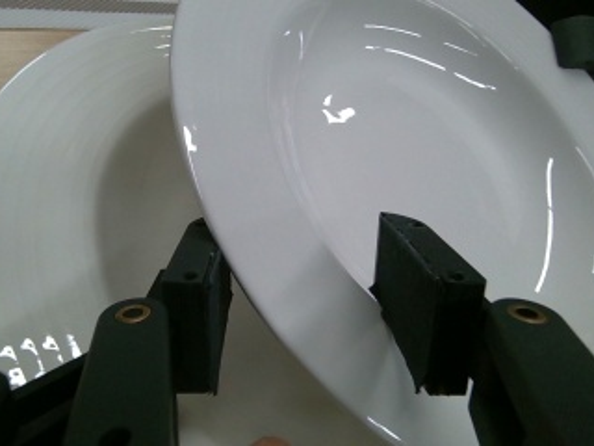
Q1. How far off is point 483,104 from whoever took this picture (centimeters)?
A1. 19 centimetres.

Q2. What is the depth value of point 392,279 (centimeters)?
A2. 9 centimetres.

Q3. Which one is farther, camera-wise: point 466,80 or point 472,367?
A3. Point 466,80.

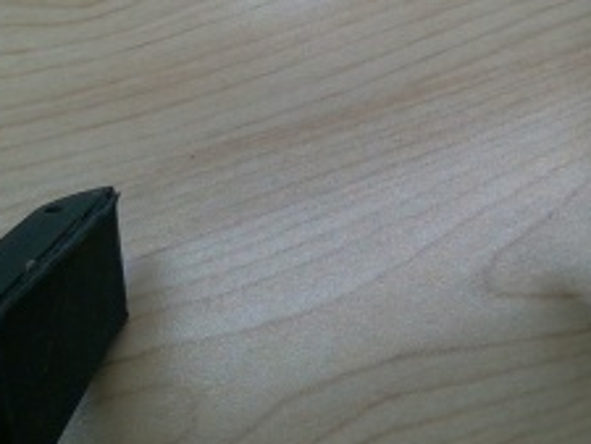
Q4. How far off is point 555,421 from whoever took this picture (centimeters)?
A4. 9 centimetres.

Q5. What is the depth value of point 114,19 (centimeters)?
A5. 13 centimetres.

